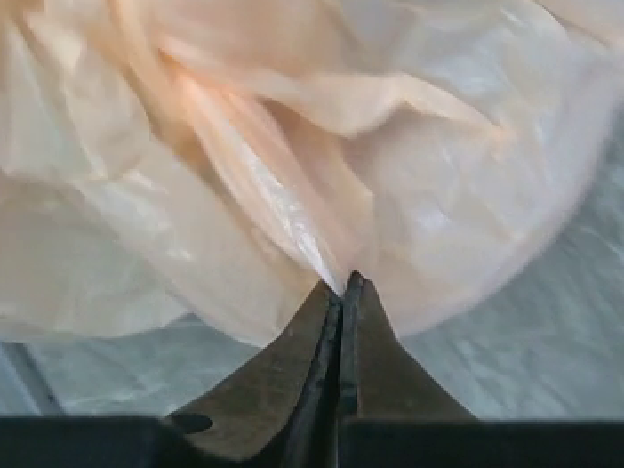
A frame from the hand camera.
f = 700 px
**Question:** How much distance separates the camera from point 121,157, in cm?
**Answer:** Around 19.2 centimetres.

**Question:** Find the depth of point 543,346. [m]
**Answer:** It's roughly 0.332 metres from the lens.

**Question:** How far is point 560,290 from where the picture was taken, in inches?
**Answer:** Estimated at 12.8 inches.

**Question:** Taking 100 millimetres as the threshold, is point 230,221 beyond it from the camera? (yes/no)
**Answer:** Yes

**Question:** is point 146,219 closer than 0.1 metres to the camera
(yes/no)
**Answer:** No

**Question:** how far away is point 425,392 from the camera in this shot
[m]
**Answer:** Maybe 0.089 metres.

